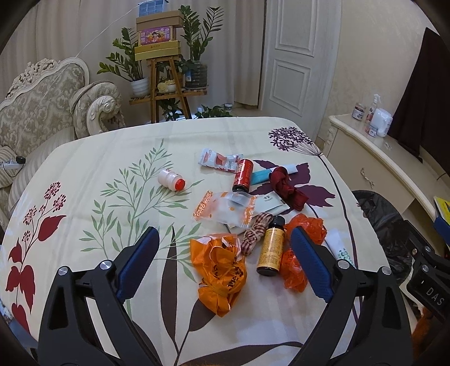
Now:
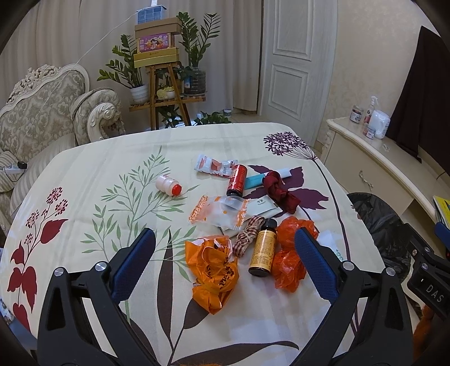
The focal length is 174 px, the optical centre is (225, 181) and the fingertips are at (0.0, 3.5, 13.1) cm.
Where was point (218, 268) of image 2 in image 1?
[226, 269]
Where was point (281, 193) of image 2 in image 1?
[289, 190]
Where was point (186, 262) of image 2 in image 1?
[192, 262]
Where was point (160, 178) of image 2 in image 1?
[163, 172]
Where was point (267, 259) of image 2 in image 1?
[276, 258]
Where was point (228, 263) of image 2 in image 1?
[236, 263]
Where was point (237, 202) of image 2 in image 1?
[244, 198]
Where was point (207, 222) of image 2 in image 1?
[213, 219]
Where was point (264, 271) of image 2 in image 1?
[273, 271]
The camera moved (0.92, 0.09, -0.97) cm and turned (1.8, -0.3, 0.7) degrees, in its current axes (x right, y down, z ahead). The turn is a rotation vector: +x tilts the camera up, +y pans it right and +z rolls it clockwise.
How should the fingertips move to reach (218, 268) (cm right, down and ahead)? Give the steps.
Match in image 1: (226, 269)
Lens distortion: too large to triangulate
Depth by eye ≈ 14.7 cm
Right of the camera ≈ -0.7 cm
Down from the camera ≈ 8.1 cm
From the fingertips = (right, down, depth) - fingertips = (-0.7, 8.1, 14.7) - (0.0, 3.5, 13.1) = (-0.7, 4.6, 1.6) cm
Between the fingers? no
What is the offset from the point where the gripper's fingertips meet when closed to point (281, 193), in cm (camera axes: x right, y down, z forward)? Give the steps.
Match in image 1: (289, 190)
Lens distortion: small
Corrected for the turn = (289, 190) rotated by (-1.8, 0.3, -0.7) degrees = (290, 195)
Parallax in x = 290 - 281 = 9 px, too small to triangulate
Depth by eye ≈ 23.5 cm
Right of the camera ≈ 7.8 cm
Down from the camera ≈ 1.7 cm
From the fingertips = (right, down, depth) - fingertips = (7.8, 1.7, 23.5) - (0.0, 3.5, 13.1) = (7.8, -1.8, 10.4) cm
Between the fingers? no
